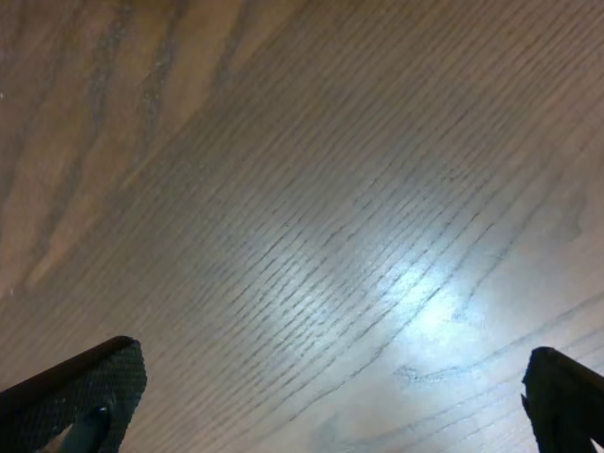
Seen from the camera, the surface at 394,386 lies at a depth of 24.7 centimetres.
For the surface at 330,371 versus the surface at 105,209, the deeper object is the surface at 330,371.
Weighing the surface at 200,361 against the surface at 451,122 for camera distance, the nearer is the surface at 451,122.
The difference in camera distance, the surface at 512,200 minus the surface at 23,423, is 13.3 centimetres.
